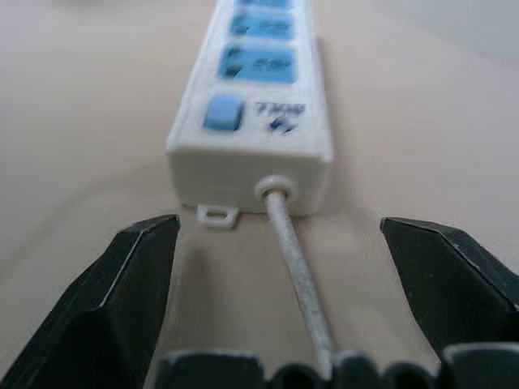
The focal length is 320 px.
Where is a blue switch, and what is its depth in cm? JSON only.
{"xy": [224, 113], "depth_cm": 11.1}
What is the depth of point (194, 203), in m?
0.125
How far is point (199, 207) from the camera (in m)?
0.125
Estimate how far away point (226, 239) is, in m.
0.122
